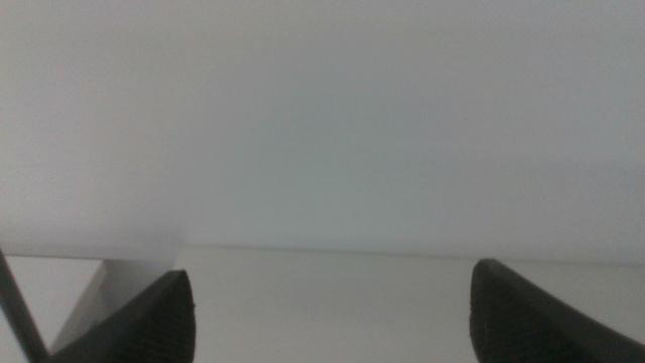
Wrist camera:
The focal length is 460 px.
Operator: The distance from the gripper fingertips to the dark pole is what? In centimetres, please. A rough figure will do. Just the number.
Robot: 39
